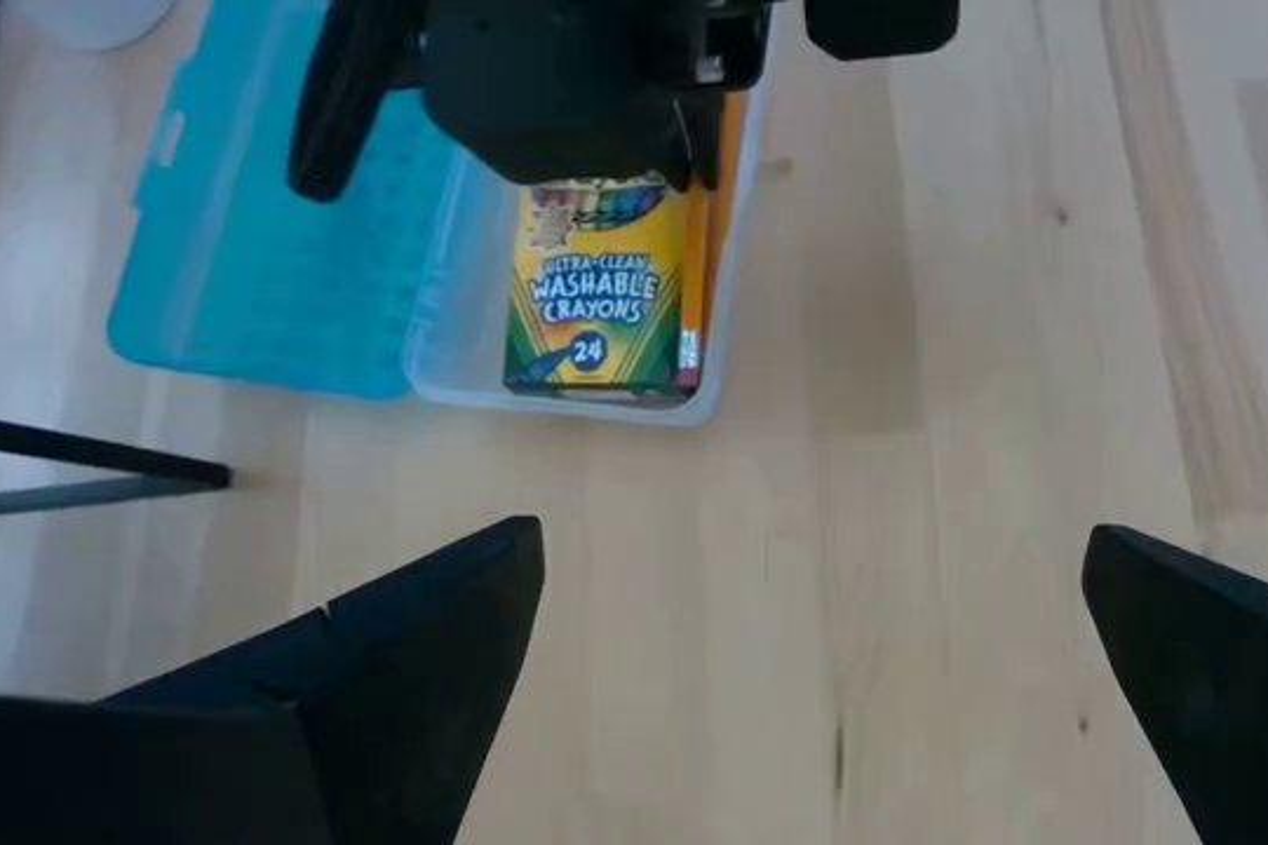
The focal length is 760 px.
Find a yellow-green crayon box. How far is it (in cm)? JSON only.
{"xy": [602, 226], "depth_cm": 29.9}
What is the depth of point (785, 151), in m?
0.34
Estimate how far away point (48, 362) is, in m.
0.39
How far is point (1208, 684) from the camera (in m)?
0.08
